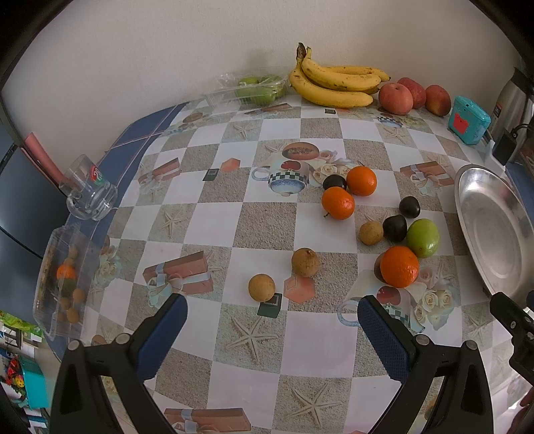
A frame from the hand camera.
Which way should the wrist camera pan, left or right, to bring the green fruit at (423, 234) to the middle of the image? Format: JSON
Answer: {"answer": "right"}
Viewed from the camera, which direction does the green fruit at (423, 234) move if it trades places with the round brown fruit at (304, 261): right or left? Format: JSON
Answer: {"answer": "left"}
